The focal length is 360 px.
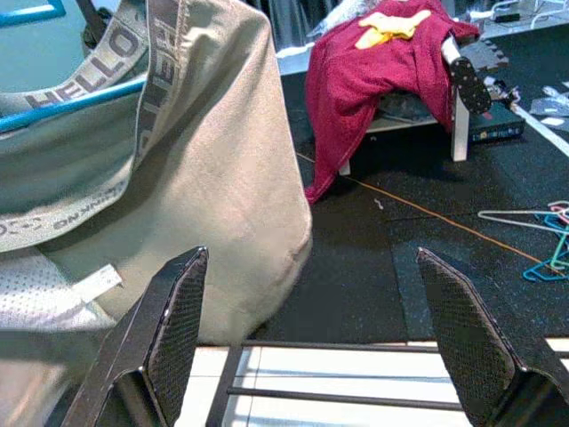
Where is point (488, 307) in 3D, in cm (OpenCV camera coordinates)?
(4.5, 2.2, 7.9)

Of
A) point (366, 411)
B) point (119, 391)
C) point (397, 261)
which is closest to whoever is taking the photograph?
point (119, 391)

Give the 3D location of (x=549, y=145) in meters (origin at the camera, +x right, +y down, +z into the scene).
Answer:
(0.980, -0.232, 1.311)

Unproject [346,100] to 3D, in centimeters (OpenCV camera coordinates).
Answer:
(19.3, -33.4, 110.2)

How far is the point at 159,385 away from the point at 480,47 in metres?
1.347

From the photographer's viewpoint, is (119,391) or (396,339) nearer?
(119,391)

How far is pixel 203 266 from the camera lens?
0.099 m

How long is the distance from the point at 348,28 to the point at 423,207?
2.394ft

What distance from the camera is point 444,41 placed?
1056 millimetres

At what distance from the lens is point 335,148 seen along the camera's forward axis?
118.9cm

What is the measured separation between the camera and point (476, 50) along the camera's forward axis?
1110 millimetres

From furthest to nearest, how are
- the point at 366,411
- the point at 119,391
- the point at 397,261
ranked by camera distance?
the point at 397,261 > the point at 366,411 > the point at 119,391

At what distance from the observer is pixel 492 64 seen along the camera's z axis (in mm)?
1041

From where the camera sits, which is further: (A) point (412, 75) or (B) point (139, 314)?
(A) point (412, 75)

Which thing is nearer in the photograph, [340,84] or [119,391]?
[119,391]

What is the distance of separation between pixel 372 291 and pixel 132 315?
948 mm

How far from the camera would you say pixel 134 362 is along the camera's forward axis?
0.068 meters

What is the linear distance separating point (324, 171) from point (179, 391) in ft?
3.951

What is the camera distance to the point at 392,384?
772mm

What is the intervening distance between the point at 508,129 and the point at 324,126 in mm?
760

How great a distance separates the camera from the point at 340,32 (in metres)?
1.384

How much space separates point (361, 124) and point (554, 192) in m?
0.636

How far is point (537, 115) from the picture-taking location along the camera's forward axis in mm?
1487
